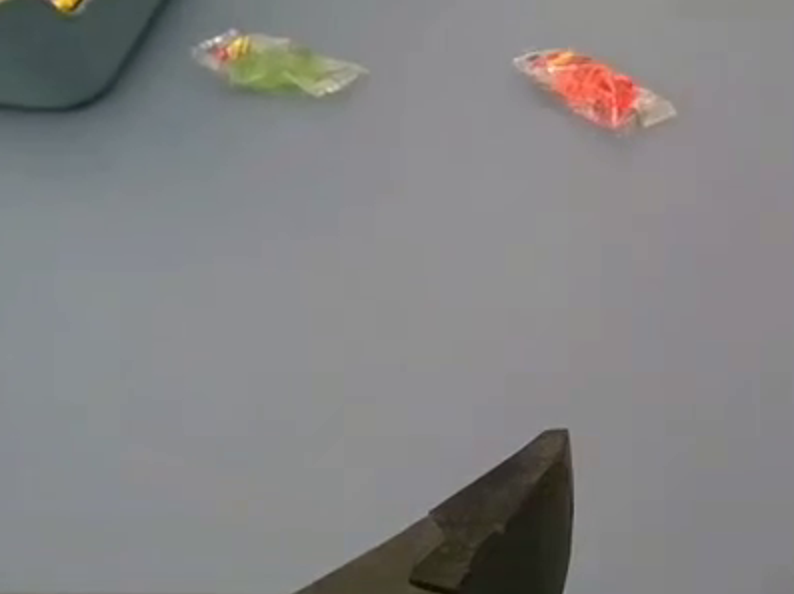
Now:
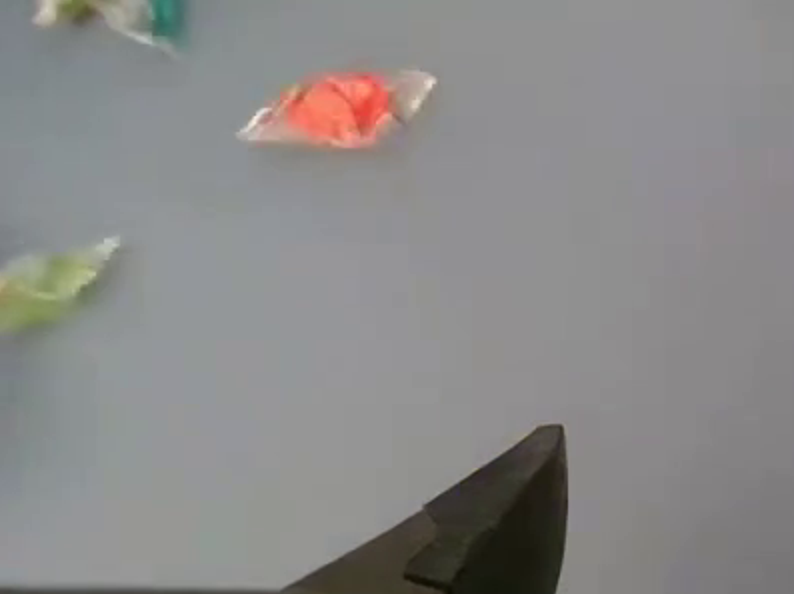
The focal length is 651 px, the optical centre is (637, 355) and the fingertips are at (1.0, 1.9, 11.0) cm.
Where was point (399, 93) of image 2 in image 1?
[645, 105]
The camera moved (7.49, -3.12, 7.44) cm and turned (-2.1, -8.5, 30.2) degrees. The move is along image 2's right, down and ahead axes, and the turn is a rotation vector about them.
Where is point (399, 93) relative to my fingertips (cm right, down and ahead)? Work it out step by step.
In image 1: (645, 105)
Lens distortion: small
With the camera's turn undone = (645, 105) rotated by (2.1, 8.5, -30.2) degrees = (603, 84)
Shift in x = 603 - 399 = 204 px
Pixels from centre = 603 - 637 = -34 px
Depth = (focal length * move right - pixels from centre * move ahead) / shift = (651 * 7.49 - (-34) * 7.44) / 204 = (4875.99 - (-252.96)) / 204 = 5128.95 / 204 = 25.1 cm
Right of the camera ≈ -9.3 cm
Down from the camera ≈ -10.2 cm
Offset = (right, down, depth) - fingertips = (-9.3, -10.2, 25.1) - (1.0, 1.9, 11.0) = (-10.3, -12.1, 14.1) cm
Would the fingertips close on that exact spot? no
